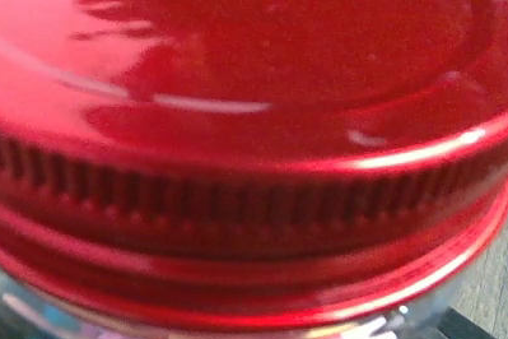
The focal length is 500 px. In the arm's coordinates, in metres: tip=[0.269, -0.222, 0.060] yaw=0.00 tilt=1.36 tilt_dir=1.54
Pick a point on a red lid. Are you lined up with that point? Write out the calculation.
Red lid: at (210, 106)
Where the gripper would land if lowered vertically: (189, 298)
Error right in the image ≈ -0.006 m, after correcting for the viewing angle (in raw pixels, the point is right of the landing spot)
Error up in the image ≈ -0.019 m, after correcting for the viewing angle (in raw pixels, the point is above the landing spot)
Image right, in the arm's axes = (cos(yaw), sin(yaw)) = (cos(0.00), sin(0.00)) = (1.000, 0.000)
Image up, in the arm's axes = (-sin(yaw), cos(yaw)) = (0.000, 1.000)
Move = error right × image right + error up × image up = -0.006 × (1.000, 0.000) + (-0.019) × (0.000, 1.000) = (-0.006, -0.019) m
Goal = tip + move = (0.269, -0.222) + (-0.006, -0.019) = (0.263, -0.241) m
Length of the move = √((-0.006)² + (-0.019)²) = 0.01992 m
Lined up (within 0.02 m)? 0.01992 < 0.02, so yes
